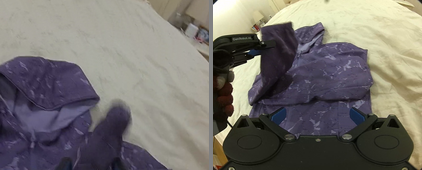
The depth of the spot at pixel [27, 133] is 292 millimeters.
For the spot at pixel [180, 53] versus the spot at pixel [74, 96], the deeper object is the spot at pixel [180, 53].
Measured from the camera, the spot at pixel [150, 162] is 345 millimeters away.
